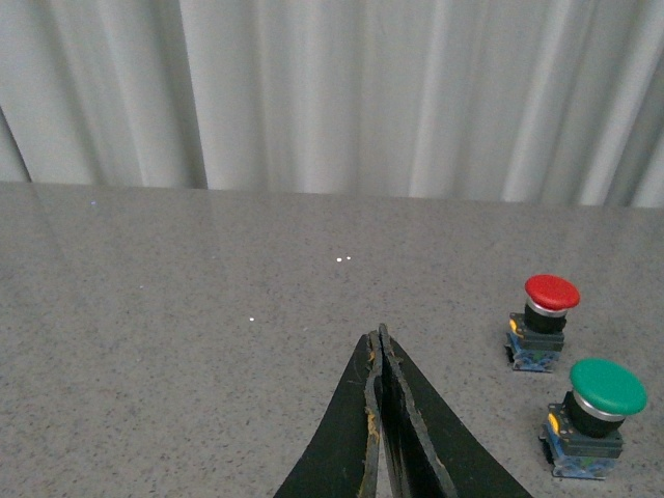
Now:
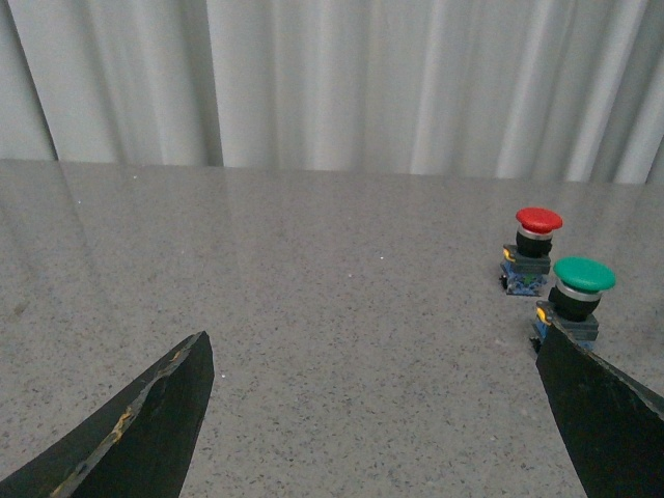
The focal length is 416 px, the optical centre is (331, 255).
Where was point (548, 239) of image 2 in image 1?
[562, 315]
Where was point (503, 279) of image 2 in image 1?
[509, 349]
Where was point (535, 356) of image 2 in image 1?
[546, 465]
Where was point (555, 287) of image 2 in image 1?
[571, 394]
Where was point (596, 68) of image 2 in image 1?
[615, 84]
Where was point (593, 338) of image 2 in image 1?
[616, 456]
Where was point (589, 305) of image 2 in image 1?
[611, 425]
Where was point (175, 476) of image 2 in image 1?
on the gripper
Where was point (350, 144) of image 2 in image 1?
[343, 165]
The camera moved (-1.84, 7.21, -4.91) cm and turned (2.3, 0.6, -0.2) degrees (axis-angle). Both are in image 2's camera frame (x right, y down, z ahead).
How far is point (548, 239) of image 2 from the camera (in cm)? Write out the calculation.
Same point in image 1: (562, 315)
Lens distortion: small
With the camera's turn undone = (562, 315) rotated by (-2.3, -0.6, 0.2) degrees = (558, 333)
Disparity in y = 333 - 239 = 94 px
Pixels from centre = 333 - 255 = 78 px
Depth = (focal length · move down - pixels from centre · move ahead) / disparity = (416 · 7.21 - 78 · (-4.91)) / 94 = (2999.36 - (-382.98)) / 94 = 3382.34 / 94 = 36.0 cm
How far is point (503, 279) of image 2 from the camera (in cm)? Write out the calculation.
Same point in image 1: (509, 349)
Lens distortion: small
With the camera's turn undone = (509, 349) rotated by (-2.3, -0.6, 0.2) degrees = (505, 367)
Disparity in y = 367 - 279 = 88 px
Pixels from centre = 367 - 255 = 112 px
Depth = (focal length · move down - pixels from centre · move ahead) / disparity = (416 · 7.21 - 112 · (-4.91)) / 88 = (2999.36 - (-549.92)) / 88 = 3549.28 / 88 = 40.3 cm
